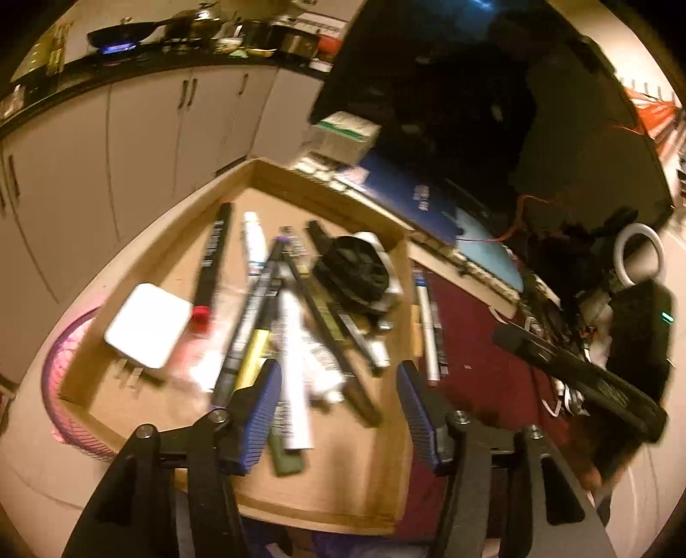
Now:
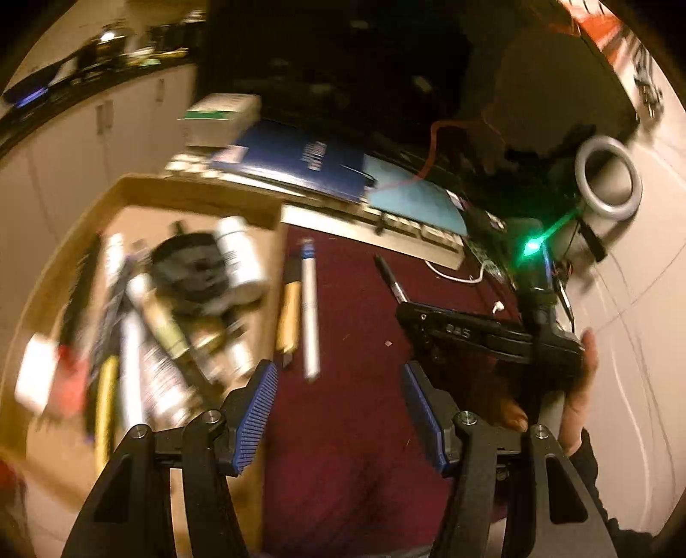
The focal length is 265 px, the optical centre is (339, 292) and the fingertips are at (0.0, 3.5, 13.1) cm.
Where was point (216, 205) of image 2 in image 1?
[343, 217]
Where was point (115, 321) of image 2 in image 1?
[267, 295]
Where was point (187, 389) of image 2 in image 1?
[343, 375]
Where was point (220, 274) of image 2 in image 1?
[386, 281]
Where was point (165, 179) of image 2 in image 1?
[303, 177]
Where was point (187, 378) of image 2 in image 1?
[346, 363]
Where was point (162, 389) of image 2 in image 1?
[319, 370]
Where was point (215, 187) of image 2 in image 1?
[349, 200]
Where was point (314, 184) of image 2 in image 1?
[420, 222]
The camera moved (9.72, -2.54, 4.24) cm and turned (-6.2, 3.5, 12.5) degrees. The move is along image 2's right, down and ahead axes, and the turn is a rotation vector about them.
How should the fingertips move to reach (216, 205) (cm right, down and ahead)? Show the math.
Match in image 1: (343, 217)
Lens distortion: too large to triangulate
Depth ≈ 25.1 cm
Right of the camera ≈ -13.2 cm
Down from the camera ≈ -9.3 cm
From the fingertips = (right, down, depth) - fingertips = (-13.2, -9.3, 25.1) - (0.0, 3.5, 13.1) = (-13.2, -12.8, 12.0) cm
If I closed now, would that point be between the fingertips? no
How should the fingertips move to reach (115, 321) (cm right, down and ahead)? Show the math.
Match in image 1: (267, 295)
Lens distortion: too large to triangulate
Depth ≈ 13.8 cm
Right of the camera ≈ -16.1 cm
Down from the camera ≈ 2.1 cm
From the fingertips = (right, down, depth) - fingertips = (-16.1, 2.1, 13.8) - (0.0, 3.5, 13.1) = (-16.1, -1.4, 0.7) cm
If I closed now, would that point be between the fingertips? no
